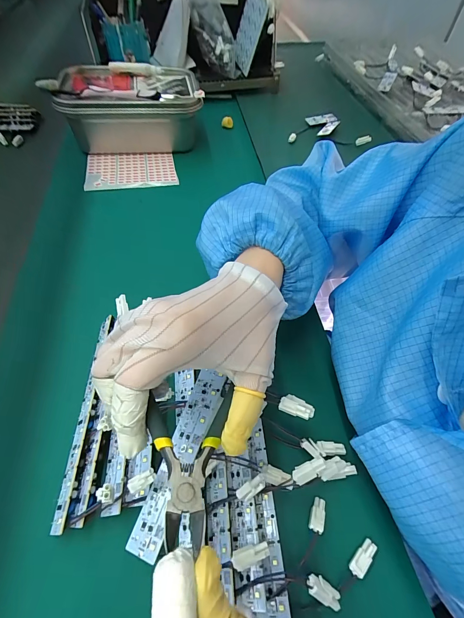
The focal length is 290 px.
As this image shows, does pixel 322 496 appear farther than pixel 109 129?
No

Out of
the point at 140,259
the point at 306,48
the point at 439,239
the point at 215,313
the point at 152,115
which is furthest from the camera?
the point at 306,48

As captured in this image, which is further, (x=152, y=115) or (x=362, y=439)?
(x=152, y=115)

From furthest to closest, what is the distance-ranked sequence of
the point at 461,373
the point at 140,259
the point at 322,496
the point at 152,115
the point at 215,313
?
the point at 140,259 → the point at 152,115 → the point at 322,496 → the point at 461,373 → the point at 215,313

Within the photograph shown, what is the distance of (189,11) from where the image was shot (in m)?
0.646

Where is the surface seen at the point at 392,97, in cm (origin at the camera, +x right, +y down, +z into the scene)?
(34.3, -45.1, 62.8)

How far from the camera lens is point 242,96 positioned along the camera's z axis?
2.319ft

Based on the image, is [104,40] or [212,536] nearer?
[212,536]

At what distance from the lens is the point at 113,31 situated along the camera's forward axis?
0.596 m

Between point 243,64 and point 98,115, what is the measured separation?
1.468 ft

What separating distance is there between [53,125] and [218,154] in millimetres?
348

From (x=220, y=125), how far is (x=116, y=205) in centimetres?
29.6

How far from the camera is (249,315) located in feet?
0.588

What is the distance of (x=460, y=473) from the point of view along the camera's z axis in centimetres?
17.8

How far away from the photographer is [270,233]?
0.742 feet

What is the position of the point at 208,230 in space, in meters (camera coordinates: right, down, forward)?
(-0.021, -0.070, 0.259)

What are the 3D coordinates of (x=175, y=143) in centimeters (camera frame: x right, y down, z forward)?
(-10.6, -30.8, 54.7)

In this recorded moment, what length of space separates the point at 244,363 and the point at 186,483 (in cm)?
6.8

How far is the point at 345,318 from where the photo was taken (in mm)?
269

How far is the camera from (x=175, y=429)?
0.244 meters

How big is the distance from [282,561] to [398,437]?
12.4cm

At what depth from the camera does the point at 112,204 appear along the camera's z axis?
50.7 cm

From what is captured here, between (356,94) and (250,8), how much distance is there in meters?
0.322
